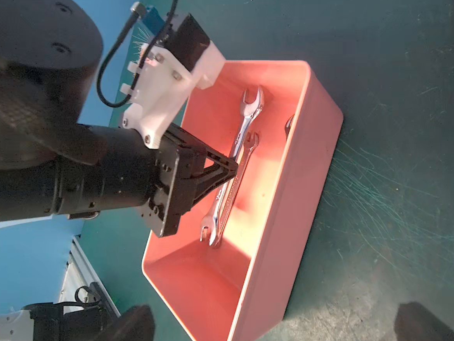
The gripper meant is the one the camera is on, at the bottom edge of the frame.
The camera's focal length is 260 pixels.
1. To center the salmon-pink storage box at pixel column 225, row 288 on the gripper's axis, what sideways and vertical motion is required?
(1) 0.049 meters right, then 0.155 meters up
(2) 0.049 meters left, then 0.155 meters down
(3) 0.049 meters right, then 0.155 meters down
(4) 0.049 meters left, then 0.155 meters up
2
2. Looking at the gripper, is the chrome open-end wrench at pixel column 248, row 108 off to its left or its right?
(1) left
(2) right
1
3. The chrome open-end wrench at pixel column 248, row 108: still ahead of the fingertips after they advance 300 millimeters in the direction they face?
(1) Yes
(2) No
2
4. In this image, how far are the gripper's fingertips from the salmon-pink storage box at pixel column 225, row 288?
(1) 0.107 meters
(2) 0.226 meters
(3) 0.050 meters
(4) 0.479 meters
2
